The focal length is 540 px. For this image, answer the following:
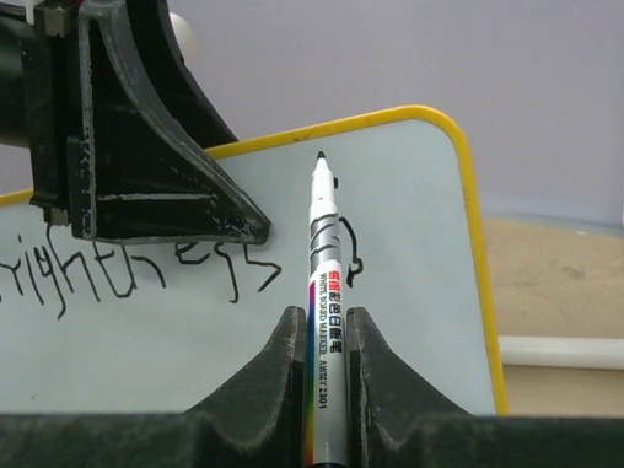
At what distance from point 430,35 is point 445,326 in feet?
1.410

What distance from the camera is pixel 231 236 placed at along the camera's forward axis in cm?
25.3

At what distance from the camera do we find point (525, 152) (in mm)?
605

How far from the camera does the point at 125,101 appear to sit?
8.44 inches

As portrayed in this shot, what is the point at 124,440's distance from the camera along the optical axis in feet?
0.115

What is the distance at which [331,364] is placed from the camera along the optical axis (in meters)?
0.119

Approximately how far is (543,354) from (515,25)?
12.77 inches

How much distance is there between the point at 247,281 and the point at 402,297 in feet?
0.256

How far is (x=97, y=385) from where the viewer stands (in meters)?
0.302

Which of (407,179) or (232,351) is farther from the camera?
(232,351)

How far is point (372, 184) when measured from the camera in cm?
24.4

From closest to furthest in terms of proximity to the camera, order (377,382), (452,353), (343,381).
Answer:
1. (377,382)
2. (343,381)
3. (452,353)

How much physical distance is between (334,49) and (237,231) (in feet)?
1.529

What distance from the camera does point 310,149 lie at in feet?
0.814

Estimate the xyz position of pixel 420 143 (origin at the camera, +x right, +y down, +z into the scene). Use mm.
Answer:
(48, -40, 234)

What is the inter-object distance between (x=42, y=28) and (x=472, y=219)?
184mm

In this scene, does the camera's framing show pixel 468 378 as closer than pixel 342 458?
No

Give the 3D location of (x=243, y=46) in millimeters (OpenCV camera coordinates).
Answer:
(-90, -250, 729)

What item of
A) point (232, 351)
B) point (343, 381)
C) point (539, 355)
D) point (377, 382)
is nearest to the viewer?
point (377, 382)

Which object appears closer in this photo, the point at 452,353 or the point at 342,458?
the point at 342,458

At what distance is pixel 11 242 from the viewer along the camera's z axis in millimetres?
290

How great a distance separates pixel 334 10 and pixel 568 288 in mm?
402

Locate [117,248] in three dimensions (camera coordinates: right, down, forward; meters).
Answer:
(-0.101, 0.008, 0.280)
